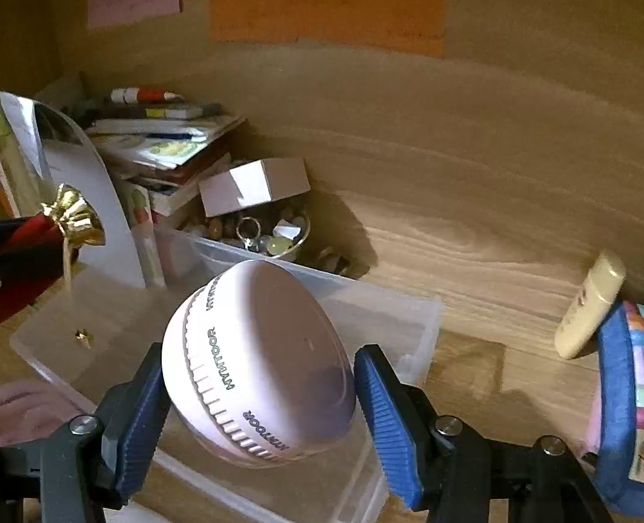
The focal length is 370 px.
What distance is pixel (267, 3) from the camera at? 25.5 cm.
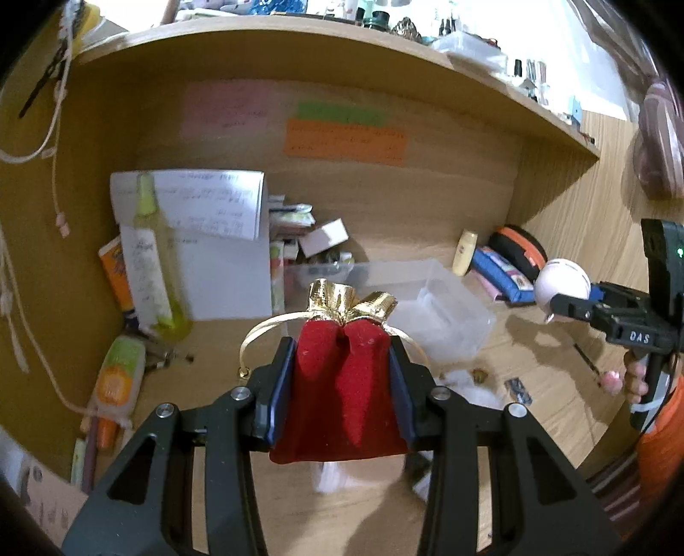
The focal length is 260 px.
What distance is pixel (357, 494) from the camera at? 16.8 cm.
